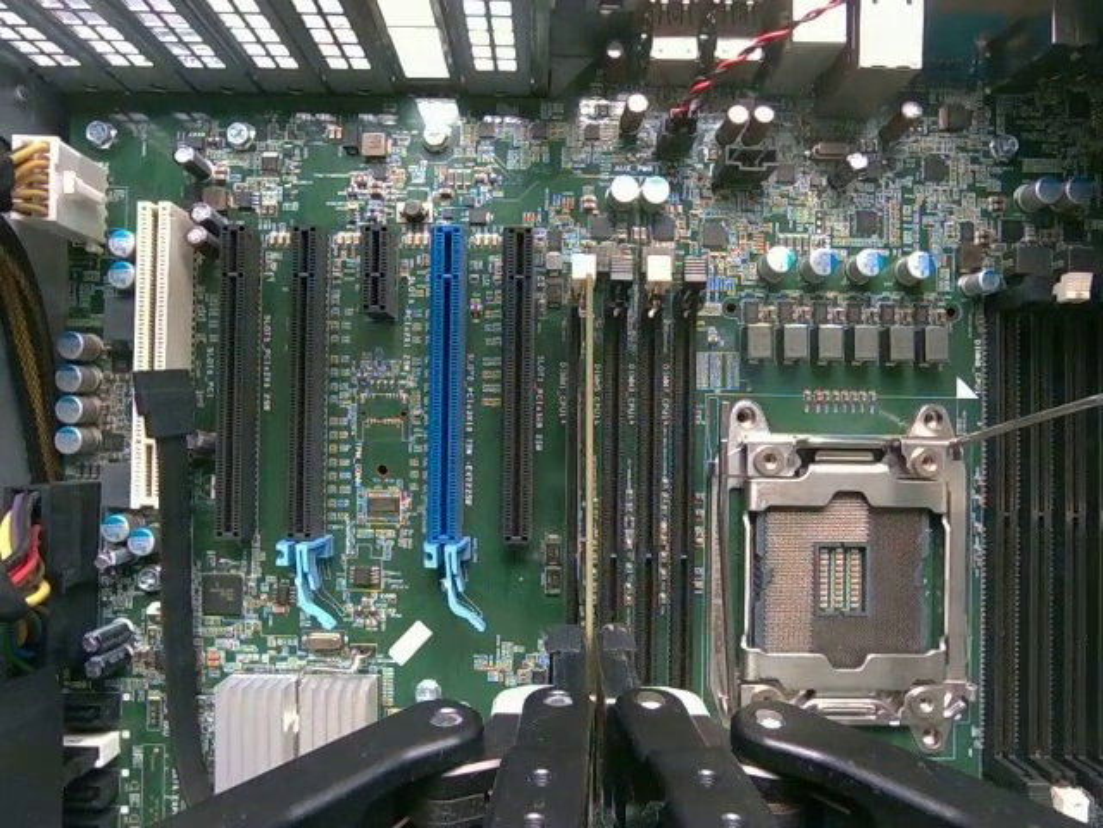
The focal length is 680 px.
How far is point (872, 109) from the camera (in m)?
0.197
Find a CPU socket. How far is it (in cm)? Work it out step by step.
Pixel: (840, 539)
Opposite edges: (710, 574), (967, 579)
Size in the image = sqrt((967 - 710)^2 + (579 - 574)^2) = 257 px
Actual size ≈ 7.7 cm
Distance = focal length * actual size / size in the image = 680 * 7.7 / 257 = 20.4 cm
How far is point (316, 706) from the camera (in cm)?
19.3
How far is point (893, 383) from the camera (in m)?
0.203
